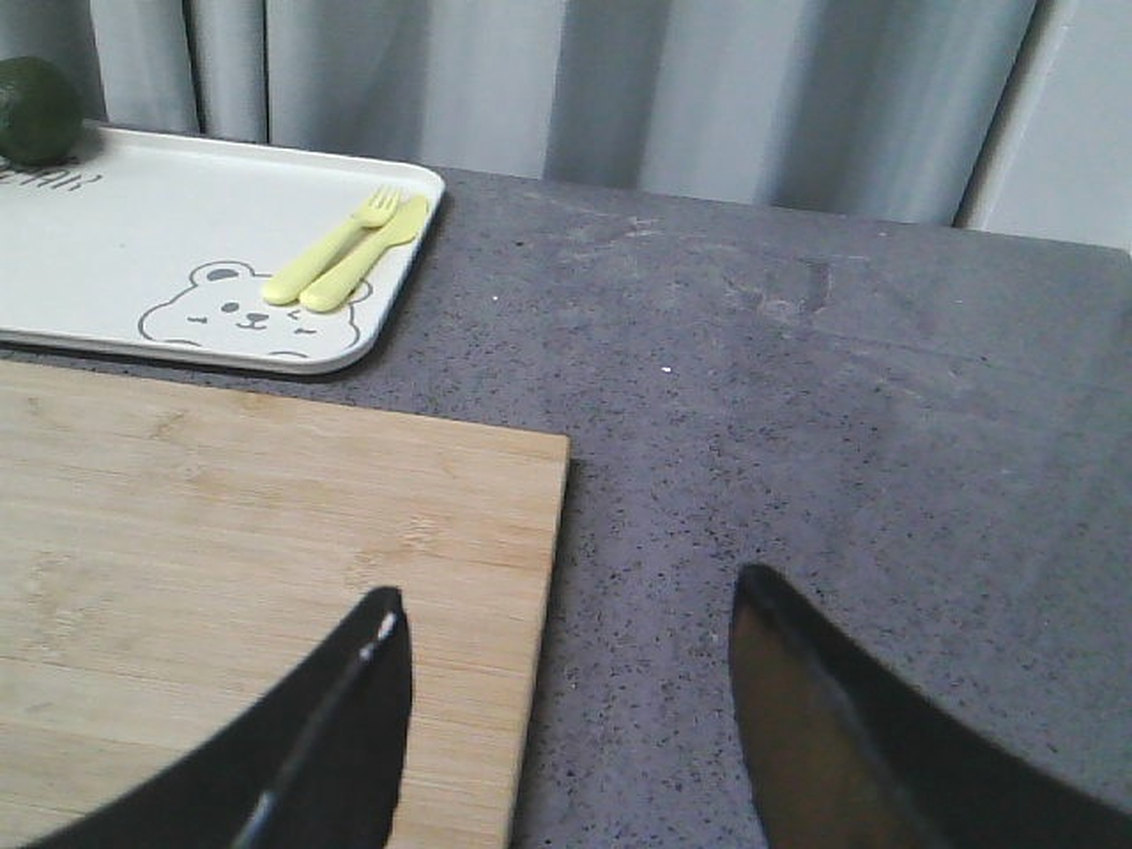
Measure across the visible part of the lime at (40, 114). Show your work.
Physical size ≈ 6.9 cm
Edge pixels: (40, 59), (40, 163)
Size in pixels = 163 - 59 = 104 px
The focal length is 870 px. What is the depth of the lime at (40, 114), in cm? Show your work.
Distance = focal length × physical size / size in pixels = 870 × 6.9 / 104 = 57.7 cm
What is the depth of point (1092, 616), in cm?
36.1
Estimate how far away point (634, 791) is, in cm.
28.2
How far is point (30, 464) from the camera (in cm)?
35.5
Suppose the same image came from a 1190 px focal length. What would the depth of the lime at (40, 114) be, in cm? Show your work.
Distance = focal length × physical size / size in pixels = 1190 × 6.9 / 104 = 79.0 cm
